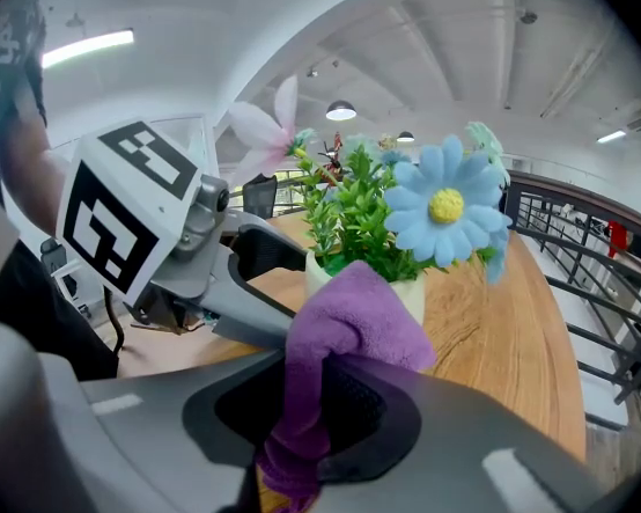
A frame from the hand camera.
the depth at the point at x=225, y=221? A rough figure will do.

13cm

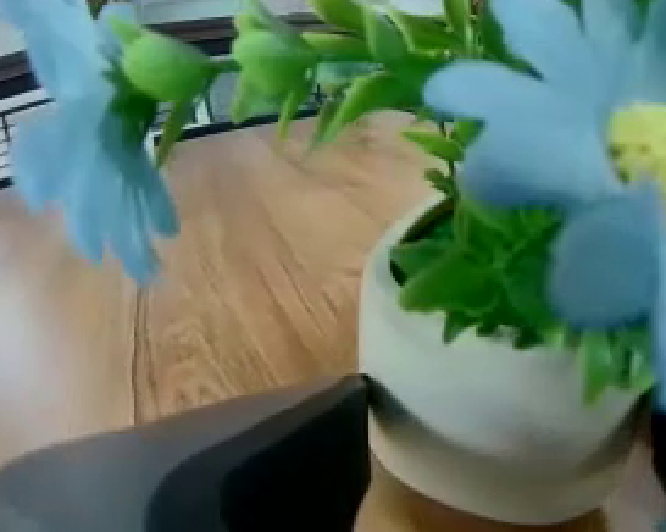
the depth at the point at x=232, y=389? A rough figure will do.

19cm

